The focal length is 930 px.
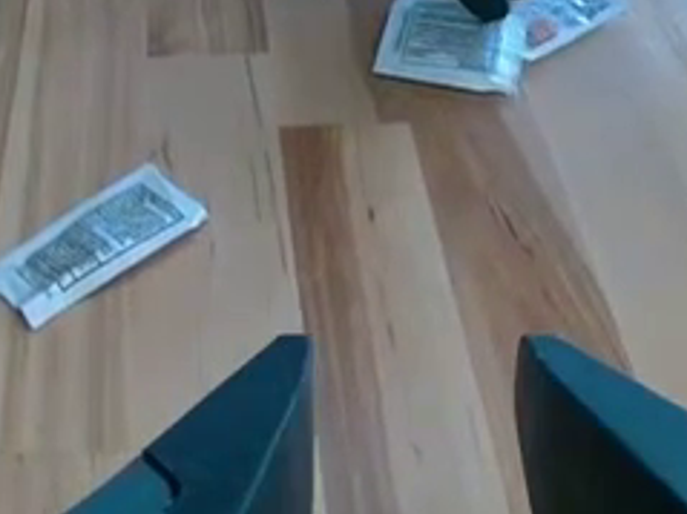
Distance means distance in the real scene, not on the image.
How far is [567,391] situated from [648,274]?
7.98 inches

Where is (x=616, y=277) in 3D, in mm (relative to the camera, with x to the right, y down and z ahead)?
(81, 6, 277)

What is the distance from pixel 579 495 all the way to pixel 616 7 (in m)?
0.316

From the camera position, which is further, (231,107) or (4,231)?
(231,107)

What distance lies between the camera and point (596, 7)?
364 millimetres

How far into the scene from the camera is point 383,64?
0.332 m

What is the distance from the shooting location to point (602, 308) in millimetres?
269

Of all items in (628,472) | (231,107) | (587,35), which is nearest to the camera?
(628,472)

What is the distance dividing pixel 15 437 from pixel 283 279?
8.3 centimetres

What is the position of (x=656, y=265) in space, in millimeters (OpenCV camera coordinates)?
(94, 2, 281)

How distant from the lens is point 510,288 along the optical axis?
0.892 feet

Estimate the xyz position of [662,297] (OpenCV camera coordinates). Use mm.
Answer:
(93, 11, 273)

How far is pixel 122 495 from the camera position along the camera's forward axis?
0.068m

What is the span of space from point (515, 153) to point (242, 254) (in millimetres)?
99

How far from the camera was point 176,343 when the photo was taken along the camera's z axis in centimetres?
25.3

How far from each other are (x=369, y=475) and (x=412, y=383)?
2.9cm

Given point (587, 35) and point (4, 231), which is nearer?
point (4, 231)

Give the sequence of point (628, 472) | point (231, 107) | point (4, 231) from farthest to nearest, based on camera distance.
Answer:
point (231, 107)
point (4, 231)
point (628, 472)

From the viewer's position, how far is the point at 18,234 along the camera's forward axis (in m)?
0.273

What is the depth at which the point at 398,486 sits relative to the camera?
231 mm

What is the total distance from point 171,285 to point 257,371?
0.175 m

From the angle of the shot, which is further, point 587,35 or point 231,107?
point 587,35

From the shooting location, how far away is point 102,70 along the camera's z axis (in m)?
0.322
